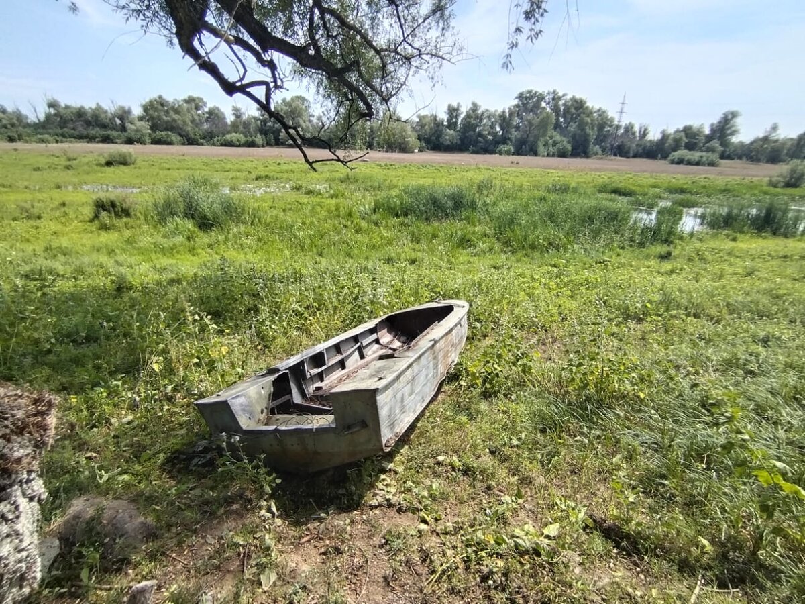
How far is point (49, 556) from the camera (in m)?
2.486
